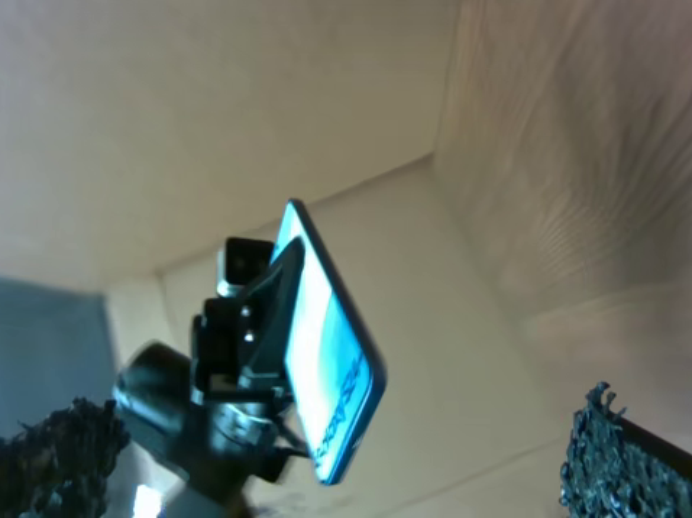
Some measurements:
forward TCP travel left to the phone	4 inches
